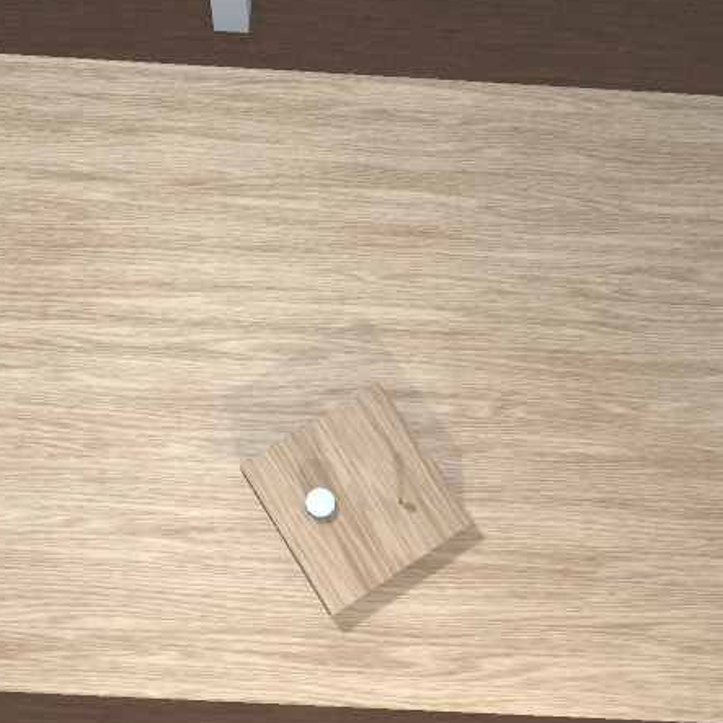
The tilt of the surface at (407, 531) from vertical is 90 deg.
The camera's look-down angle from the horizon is 67 deg.
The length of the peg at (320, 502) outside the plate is 1.2 centimeters.
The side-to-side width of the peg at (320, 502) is 2.1 centimeters.
